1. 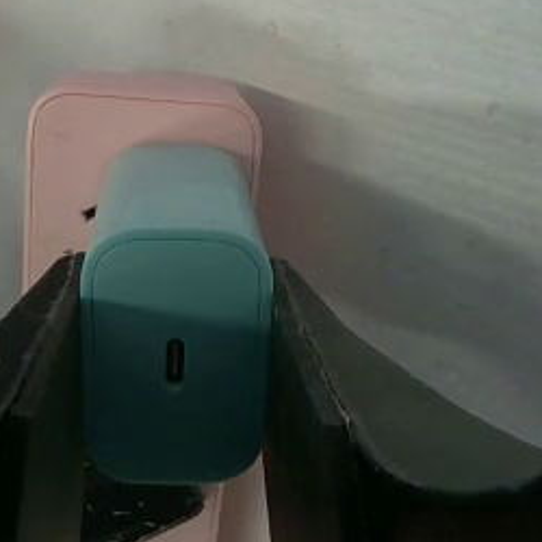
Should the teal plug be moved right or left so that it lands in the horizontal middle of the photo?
Right.
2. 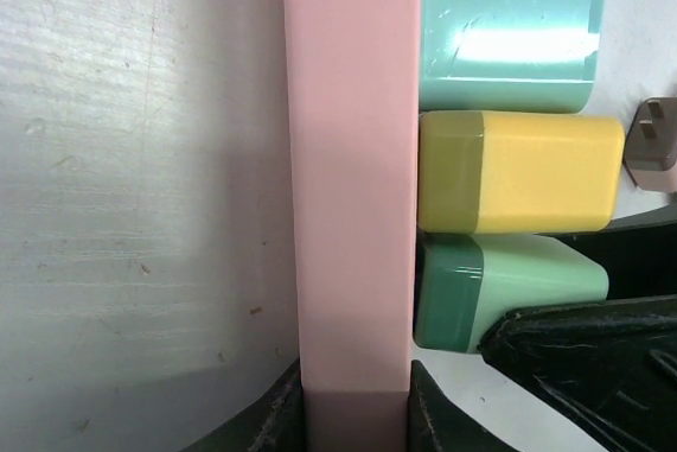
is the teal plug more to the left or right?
Right.
